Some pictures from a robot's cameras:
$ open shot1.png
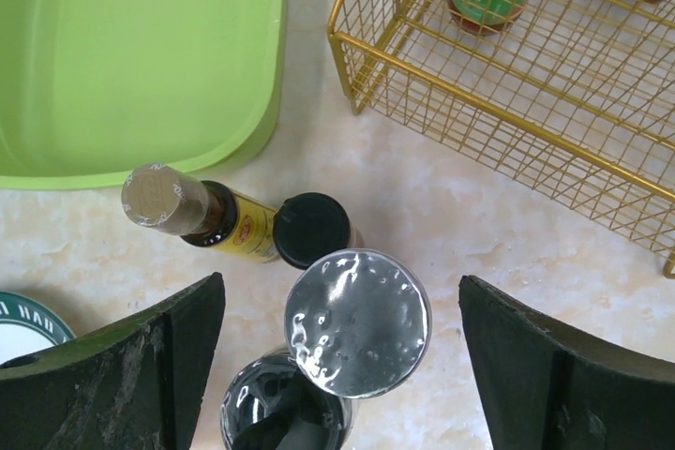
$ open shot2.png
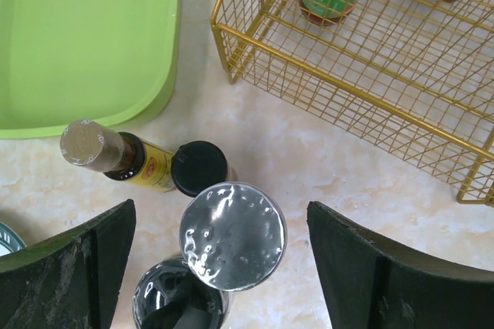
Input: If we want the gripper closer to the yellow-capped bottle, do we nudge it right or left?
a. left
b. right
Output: a.
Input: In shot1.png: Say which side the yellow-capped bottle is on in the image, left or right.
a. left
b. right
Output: a.
